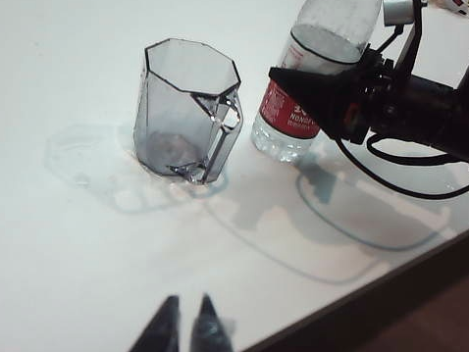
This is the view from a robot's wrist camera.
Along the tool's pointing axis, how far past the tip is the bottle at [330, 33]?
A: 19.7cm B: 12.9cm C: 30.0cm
C: 30.0cm

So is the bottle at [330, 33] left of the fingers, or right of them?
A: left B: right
B: right

